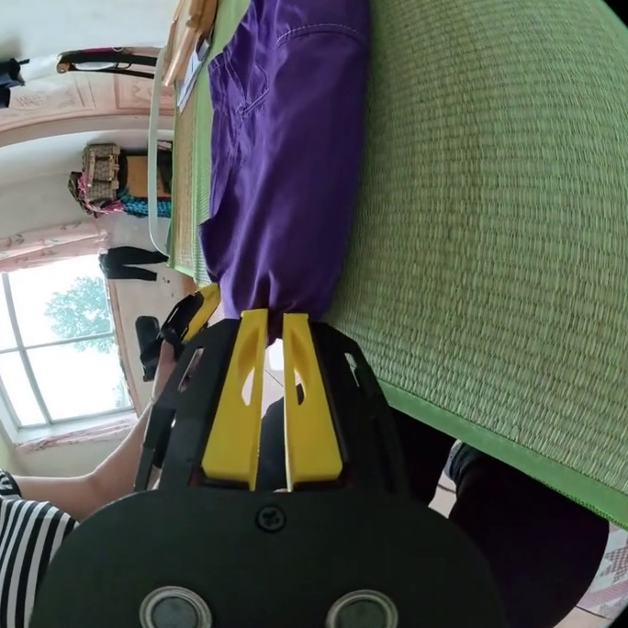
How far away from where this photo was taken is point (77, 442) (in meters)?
2.855

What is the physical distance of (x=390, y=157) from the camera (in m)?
0.189

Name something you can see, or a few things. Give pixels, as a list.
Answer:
- mat (526, 175)
- window (49, 341)

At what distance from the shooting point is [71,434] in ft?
9.301

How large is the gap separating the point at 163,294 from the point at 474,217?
4.388 metres

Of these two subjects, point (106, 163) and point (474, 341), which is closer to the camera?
point (474, 341)

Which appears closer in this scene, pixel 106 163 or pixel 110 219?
pixel 106 163

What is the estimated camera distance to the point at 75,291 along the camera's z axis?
9.511 ft

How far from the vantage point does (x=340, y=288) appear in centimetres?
24.1

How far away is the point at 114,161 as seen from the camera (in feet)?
6.367

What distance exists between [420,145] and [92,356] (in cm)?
496.6

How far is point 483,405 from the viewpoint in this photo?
15.4 centimetres

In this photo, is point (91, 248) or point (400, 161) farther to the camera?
point (91, 248)

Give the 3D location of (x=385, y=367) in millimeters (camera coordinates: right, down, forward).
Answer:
(59, 44, 209)

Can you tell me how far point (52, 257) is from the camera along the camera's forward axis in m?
2.384

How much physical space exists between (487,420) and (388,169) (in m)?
0.201

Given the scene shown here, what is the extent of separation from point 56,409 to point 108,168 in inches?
169.03

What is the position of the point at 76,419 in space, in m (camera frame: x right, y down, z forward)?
(-4.259, 1.936, 3.195)
